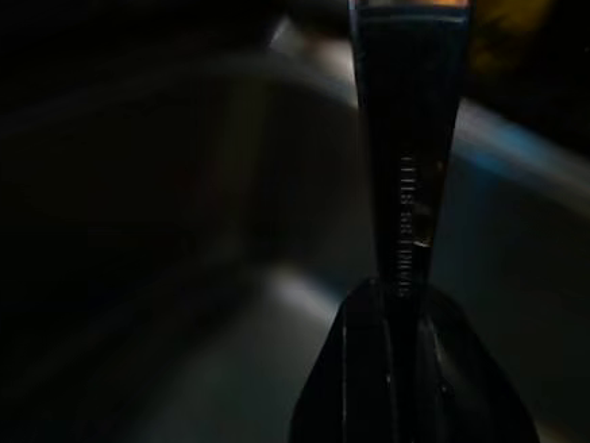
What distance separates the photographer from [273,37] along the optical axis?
382 millimetres

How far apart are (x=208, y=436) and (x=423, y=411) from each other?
1.060 ft

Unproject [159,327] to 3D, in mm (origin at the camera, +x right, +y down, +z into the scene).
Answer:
(-96, 76, 400)

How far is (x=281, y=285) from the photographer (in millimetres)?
439

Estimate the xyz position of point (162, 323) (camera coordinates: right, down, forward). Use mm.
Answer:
(-95, 73, 402)

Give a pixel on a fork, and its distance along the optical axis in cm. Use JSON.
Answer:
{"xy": [409, 104], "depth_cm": 7.3}

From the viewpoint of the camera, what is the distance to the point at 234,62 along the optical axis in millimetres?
366

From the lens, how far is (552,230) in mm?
313

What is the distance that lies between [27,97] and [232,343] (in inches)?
8.82

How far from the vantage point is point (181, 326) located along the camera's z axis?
16.04 inches

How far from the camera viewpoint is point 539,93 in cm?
34.1

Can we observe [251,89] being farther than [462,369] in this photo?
Yes

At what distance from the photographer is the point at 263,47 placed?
38.1 cm

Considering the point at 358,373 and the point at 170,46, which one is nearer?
the point at 358,373

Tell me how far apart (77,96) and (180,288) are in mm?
173

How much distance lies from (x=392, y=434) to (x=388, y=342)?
0.016 metres

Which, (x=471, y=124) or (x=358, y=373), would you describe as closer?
(x=358, y=373)

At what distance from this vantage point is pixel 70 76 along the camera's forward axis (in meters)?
0.283
